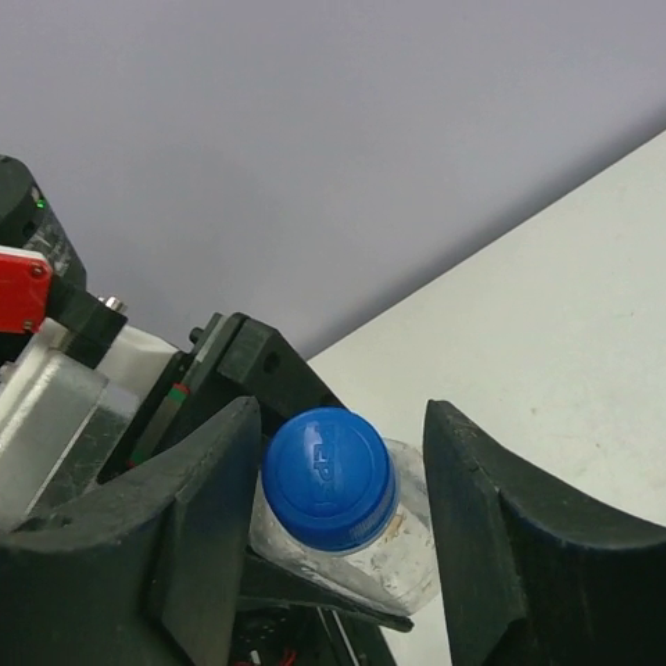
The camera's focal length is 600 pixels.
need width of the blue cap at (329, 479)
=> 3.0 centimeters.
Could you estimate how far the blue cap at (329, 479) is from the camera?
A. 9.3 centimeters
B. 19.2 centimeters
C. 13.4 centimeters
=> C
